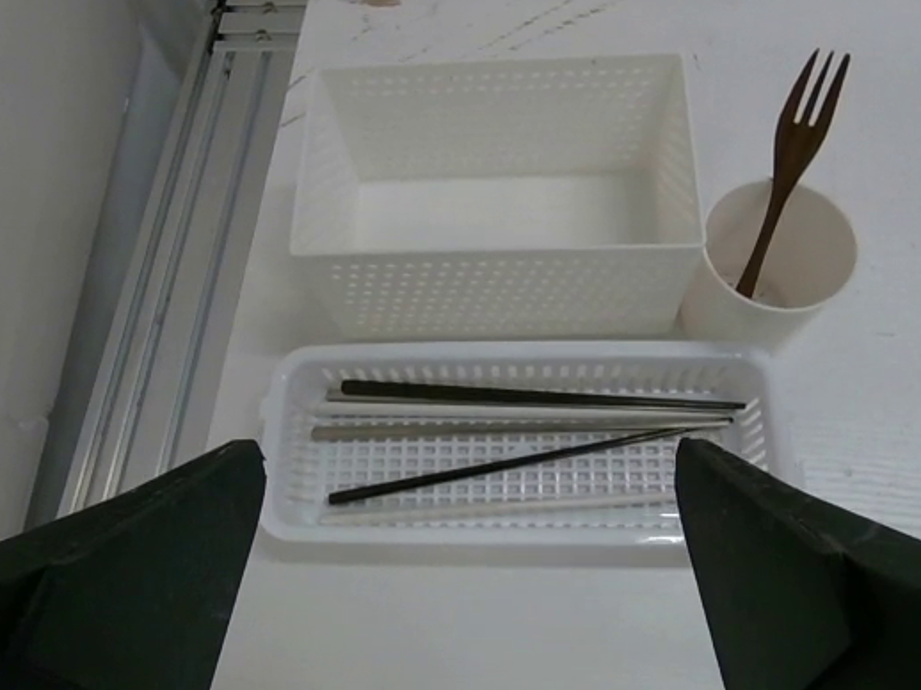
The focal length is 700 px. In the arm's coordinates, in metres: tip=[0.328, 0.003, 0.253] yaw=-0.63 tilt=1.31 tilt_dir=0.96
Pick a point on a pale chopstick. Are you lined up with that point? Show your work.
Pale chopstick: at (582, 502)
Where the gripper would land, going straight down: (511, 590)
Error right in the image ≈ 0.040 m
Error up in the image ≈ 0.044 m
Image right, in the arm's axes = (cos(yaw), sin(yaw)) = (cos(-0.63), sin(-0.63)) = (0.808, -0.589)
Image up, in the arm's axes = (-sin(yaw), cos(yaw)) = (0.589, 0.808)
Move = error right · image right + error up · image up = 0.040 · (0.808, -0.589) + 0.044 · (0.589, 0.808) = (0.058, 0.012) m
Target = tip + move = (0.328, 0.003) + (0.058, 0.012) = (0.386, 0.015) m
Distance to move = √(0.058² + 0.012²) = 0.059 m
Lined up (within 0.02 m)? 0.059 ≥ 0.02, so no
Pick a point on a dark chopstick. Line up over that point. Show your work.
Dark chopstick: at (356, 493)
Where the gripper would land, going straight down: (511, 590)
Error right in the image ≈ -0.083 m
Error up in the image ≈ 0.051 m
Image right, in the arm's axes = (cos(yaw), sin(yaw)) = (cos(-0.63), sin(-0.63)) = (0.808, -0.589)
Image up, in the arm's axes = (-sin(yaw), cos(yaw)) = (0.589, 0.808)
Move = error right · image right + error up · image up = -0.083 · (0.808, -0.589) + 0.051 · (0.589, 0.808) = (-0.037, 0.090) m
Target = tip + move = (0.328, 0.003) + (-0.037, 0.090) = (0.291, 0.093) m
Distance to move = √((-0.037)² + 0.090²) = 0.097 m
Lined up before moving (within 0.02 m)? 0.097 ≥ 0.02, so no
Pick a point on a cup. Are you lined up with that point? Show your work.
Cup: at (811, 260)
Where the gripper would land, going straight down: (511, 590)
Error right in the image ≈ 0.165 m
Error up in the image ≈ 0.160 m
Image right, in the arm's axes = (cos(yaw), sin(yaw)) = (cos(-0.63), sin(-0.63)) = (0.808, -0.589)
Image up, in the arm's axes = (-sin(yaw), cos(yaw)) = (0.589, 0.808)
Move = error right · image right + error up · image up = 0.165 · (0.808, -0.589) + 0.160 · (0.589, 0.808) = (0.228, 0.032) m
Target = tip + move = (0.328, 0.003) + (0.228, 0.032) = (0.556, 0.035) m
Distance to move = √(0.228² + 0.032²) = 0.230 m
Lined up (within 0.02 m)? 0.230 ≥ 0.02, so no
